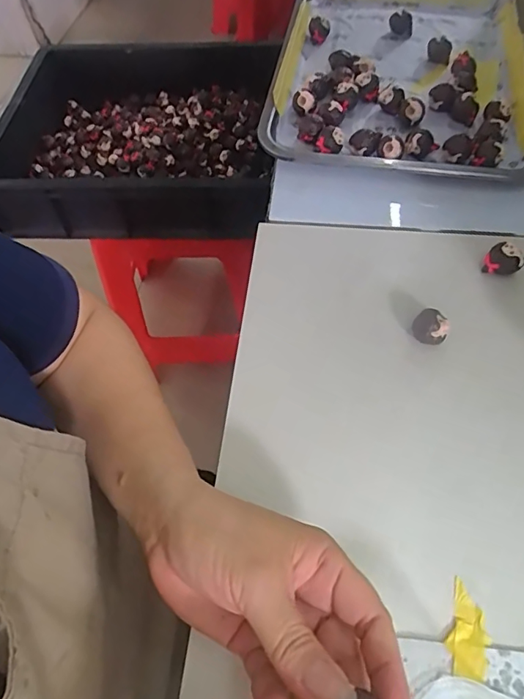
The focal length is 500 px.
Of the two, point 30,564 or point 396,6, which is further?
point 396,6

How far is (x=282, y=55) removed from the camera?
524 mm

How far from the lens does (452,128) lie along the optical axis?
488mm

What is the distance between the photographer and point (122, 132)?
0.864 meters

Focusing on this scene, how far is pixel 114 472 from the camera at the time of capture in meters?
0.289

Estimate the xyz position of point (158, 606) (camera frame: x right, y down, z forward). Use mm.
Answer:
(-64, 158, 319)

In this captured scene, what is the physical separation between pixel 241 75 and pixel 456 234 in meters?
0.703

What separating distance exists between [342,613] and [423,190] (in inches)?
14.04

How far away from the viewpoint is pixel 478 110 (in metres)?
0.472

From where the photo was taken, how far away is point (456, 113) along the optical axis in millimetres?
477

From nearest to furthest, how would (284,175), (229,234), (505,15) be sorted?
(284,175) < (505,15) < (229,234)

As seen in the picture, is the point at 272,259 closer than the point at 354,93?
Yes

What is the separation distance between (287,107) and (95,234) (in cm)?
43.2

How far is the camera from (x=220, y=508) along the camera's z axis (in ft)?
0.798

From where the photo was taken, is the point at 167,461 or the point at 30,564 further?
the point at 167,461

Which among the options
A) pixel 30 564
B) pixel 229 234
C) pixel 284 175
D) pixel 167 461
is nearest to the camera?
pixel 30 564

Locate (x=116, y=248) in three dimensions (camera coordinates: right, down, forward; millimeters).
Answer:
(-263, -185, 903)

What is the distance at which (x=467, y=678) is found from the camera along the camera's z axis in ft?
0.848

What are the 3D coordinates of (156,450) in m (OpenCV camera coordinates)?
(-0.057, 0.055, 0.277)

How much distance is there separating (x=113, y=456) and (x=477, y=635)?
21.9 cm

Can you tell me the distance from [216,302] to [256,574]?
1.201 metres

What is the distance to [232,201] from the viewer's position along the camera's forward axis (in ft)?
2.314

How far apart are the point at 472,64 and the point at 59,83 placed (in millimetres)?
823
